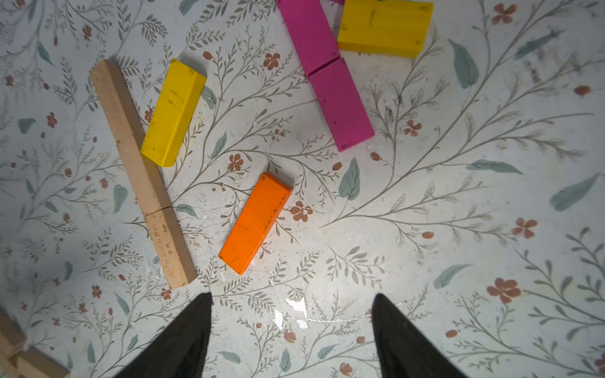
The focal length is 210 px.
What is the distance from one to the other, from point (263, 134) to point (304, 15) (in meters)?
0.092

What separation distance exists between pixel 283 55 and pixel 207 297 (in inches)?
7.02

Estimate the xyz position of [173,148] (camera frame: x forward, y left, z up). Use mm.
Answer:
(208, 117, 34)

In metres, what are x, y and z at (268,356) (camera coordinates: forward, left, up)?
(0.216, 0.025, -0.162)

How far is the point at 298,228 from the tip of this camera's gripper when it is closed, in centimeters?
10.2

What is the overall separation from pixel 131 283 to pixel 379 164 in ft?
0.980

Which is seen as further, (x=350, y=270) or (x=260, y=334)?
(x=260, y=334)

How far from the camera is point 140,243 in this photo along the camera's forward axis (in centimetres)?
24.2

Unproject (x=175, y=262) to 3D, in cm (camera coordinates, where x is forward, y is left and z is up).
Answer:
(21.5, 11.9, -7.2)

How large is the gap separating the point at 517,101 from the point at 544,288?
0.128m

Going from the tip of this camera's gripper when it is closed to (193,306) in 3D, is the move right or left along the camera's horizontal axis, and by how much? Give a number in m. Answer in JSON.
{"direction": "left", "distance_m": 0.041}

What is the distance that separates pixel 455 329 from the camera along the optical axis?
0.566 ft

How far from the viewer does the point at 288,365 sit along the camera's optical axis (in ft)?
0.694

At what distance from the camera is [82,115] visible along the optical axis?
0.244 m

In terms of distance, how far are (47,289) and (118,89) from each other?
281 mm

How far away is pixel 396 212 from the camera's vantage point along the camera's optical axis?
174 millimetres

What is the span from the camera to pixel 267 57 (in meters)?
0.187

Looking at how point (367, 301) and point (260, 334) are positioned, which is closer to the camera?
point (367, 301)

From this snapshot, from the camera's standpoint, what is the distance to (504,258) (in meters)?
0.159

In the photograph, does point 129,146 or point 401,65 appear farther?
point 129,146

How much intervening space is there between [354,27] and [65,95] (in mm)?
325

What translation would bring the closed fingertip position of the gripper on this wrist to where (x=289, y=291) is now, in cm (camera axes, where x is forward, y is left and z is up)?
(10.9, 0.4, -4.5)

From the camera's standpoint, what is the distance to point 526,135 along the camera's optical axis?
0.489 feet

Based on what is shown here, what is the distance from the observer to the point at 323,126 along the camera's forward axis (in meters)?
0.182

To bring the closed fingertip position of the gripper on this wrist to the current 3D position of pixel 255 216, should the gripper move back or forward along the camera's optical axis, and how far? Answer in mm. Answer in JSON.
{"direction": "forward", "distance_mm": 96}

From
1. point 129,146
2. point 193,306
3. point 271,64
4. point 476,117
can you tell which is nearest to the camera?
point 193,306

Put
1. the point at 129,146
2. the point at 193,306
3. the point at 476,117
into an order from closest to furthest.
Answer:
1. the point at 193,306
2. the point at 476,117
3. the point at 129,146
